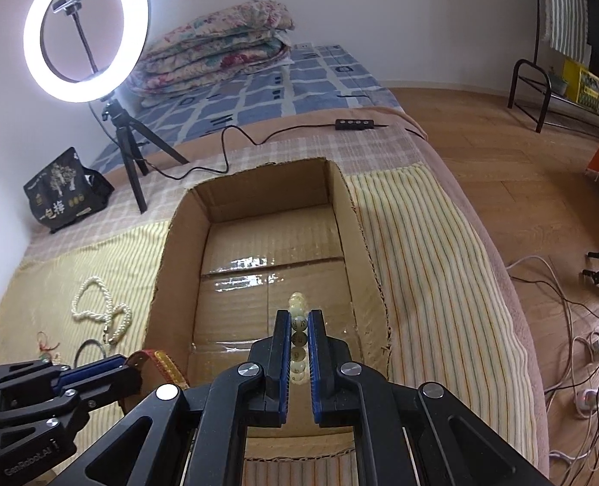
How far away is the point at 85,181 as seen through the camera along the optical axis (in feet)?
1.266

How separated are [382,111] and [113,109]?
496mm

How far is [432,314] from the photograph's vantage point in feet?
0.672

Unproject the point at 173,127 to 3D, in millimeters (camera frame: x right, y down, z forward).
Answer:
(-362, -334, 650)

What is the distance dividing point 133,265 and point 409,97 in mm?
1520

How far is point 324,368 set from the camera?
79 millimetres

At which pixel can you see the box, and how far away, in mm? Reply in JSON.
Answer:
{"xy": [261, 187], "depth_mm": 288}

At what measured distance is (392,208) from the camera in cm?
28.6

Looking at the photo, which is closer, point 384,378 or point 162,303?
point 384,378

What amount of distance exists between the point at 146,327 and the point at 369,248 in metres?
0.217

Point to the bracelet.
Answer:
(298, 301)

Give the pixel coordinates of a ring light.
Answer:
[85,33]

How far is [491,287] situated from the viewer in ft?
0.680

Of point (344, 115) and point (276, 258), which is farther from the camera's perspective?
point (344, 115)

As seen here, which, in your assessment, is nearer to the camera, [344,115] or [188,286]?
[188,286]

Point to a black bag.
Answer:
(63,192)

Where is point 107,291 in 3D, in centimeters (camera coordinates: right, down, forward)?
(-26.0, 6.4, 28.6)

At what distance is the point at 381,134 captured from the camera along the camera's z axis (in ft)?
1.293

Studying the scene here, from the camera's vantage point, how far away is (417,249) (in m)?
0.248

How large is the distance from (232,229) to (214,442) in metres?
0.272

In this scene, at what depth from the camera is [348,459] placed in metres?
0.146
